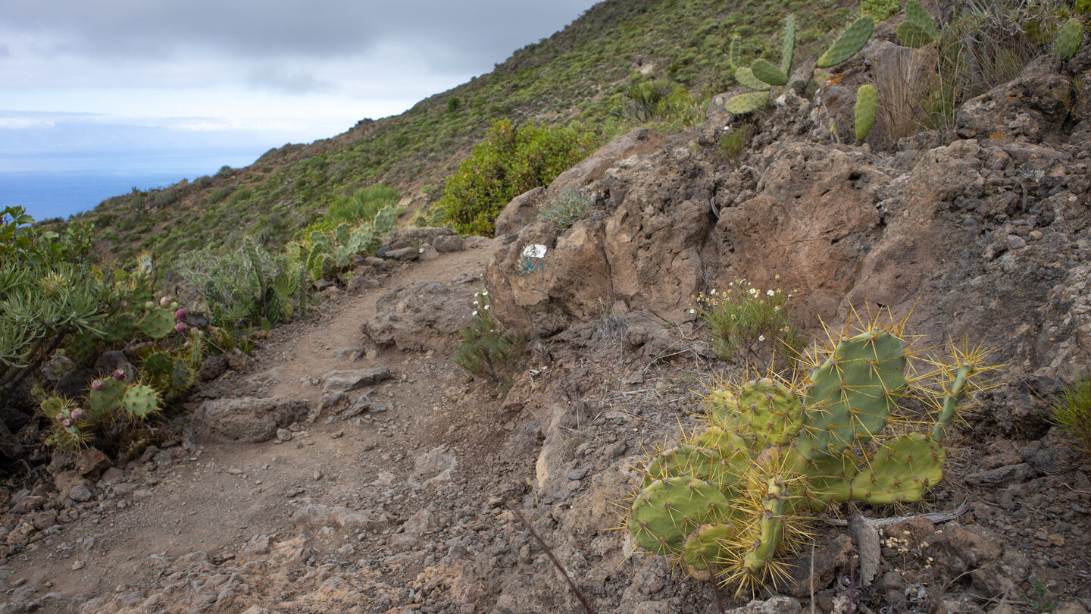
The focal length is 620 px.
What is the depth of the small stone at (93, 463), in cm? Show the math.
Edges: (78, 474), (104, 453)
True span ≈ 24.6 cm
Apparent span = √((104 − 78)² + (474 − 453)²) = 33 px
Distance from the camera = focal length × true span ÷ apparent span = 620 × 24.6 ÷ 33 = 462.2 cm
